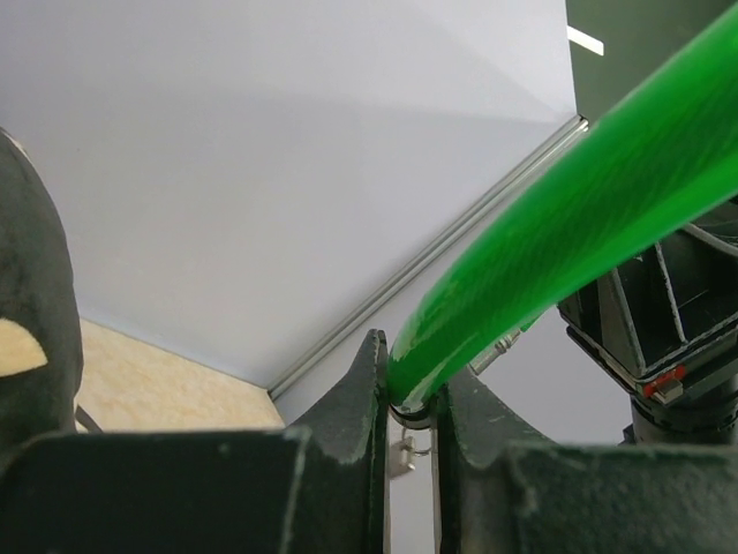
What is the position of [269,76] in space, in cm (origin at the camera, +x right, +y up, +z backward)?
(-13.1, 26.7, -67.6)

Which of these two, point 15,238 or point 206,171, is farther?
point 206,171

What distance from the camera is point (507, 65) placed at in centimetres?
88.7

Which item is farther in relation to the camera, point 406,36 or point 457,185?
point 457,185

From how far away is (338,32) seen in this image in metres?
0.69

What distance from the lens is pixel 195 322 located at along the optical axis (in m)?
0.90

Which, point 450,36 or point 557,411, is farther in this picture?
point 557,411

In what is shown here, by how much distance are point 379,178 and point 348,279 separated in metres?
0.24

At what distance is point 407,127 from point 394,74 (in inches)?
4.17

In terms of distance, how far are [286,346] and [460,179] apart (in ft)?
1.67

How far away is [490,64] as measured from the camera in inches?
33.92

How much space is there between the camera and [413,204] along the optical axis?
1.00 meters

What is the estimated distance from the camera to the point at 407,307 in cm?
110.7

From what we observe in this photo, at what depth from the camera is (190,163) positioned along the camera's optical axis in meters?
0.70

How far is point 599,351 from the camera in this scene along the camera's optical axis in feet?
0.72

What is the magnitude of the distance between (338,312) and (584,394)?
0.53 meters

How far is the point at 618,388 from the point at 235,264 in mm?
704

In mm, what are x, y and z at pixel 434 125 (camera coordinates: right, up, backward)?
(119, 273, -890)

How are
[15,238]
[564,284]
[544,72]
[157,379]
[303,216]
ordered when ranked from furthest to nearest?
[544,72] → [303,216] → [157,379] → [15,238] → [564,284]

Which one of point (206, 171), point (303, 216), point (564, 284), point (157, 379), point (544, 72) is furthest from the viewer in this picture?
point (544, 72)

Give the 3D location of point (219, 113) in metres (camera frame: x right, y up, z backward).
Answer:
(-0.196, 0.216, -0.677)

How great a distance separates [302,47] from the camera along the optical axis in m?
0.67
